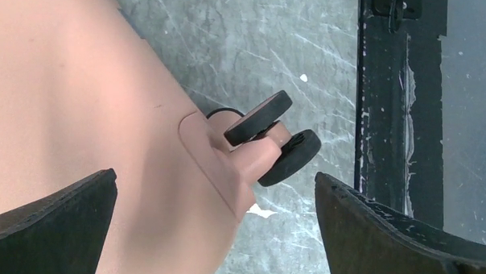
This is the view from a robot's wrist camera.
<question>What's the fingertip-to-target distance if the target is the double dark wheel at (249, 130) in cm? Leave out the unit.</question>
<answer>8.5</answer>
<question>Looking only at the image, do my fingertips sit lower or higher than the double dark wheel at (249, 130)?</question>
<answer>lower</answer>
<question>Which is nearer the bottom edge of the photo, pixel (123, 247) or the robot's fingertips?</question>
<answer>pixel (123, 247)</answer>
